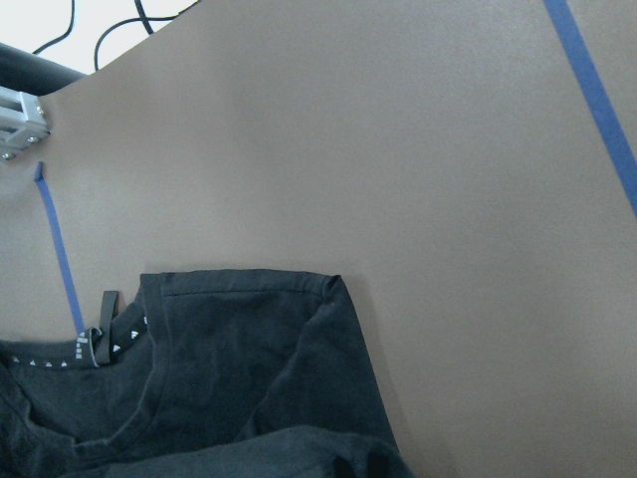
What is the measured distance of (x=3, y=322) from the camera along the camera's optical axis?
409 mm

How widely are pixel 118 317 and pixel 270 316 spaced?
0.132 m

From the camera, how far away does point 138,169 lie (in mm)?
354

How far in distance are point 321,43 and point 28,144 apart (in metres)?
0.267

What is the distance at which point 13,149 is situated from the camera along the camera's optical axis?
38.9 cm

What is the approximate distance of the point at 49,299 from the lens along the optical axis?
0.388 metres

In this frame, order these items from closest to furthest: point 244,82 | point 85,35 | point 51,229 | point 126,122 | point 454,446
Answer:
point 454,446
point 244,82
point 126,122
point 51,229
point 85,35

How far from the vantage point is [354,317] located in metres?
0.285

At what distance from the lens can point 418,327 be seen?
275 mm

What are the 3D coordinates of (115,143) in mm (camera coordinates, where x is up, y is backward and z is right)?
(74, -364, -161)

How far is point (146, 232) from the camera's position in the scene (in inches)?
13.79

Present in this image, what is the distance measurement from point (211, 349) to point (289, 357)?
6.0cm

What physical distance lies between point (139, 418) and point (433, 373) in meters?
0.222

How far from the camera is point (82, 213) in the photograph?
0.375 metres

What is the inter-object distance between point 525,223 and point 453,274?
0.158 feet

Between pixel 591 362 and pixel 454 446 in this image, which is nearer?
pixel 591 362

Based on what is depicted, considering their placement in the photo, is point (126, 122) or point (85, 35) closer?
point (126, 122)

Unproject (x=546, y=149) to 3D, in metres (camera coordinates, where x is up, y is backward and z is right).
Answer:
(0.048, -0.251, 0.124)

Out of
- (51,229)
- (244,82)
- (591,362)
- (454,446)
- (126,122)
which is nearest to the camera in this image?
(591,362)

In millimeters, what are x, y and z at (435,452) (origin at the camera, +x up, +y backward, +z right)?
(-126, -270, 68)

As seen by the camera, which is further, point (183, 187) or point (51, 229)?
point (51, 229)

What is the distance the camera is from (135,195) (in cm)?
35.4

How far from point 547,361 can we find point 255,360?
0.177 meters
